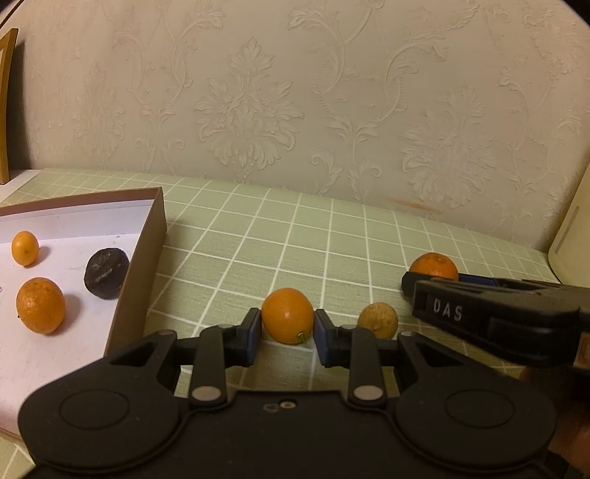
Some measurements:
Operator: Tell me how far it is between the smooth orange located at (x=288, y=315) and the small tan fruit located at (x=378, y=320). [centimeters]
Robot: 5.7
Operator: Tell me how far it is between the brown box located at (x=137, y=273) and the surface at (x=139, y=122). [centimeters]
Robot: 29.8
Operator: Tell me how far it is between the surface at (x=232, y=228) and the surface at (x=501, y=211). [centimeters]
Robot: 37.2
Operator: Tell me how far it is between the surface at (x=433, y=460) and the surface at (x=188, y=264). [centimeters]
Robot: 20.9
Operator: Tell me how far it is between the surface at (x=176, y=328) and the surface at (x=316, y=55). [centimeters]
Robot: 30.7
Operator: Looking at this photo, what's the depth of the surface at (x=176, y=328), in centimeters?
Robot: 16.1
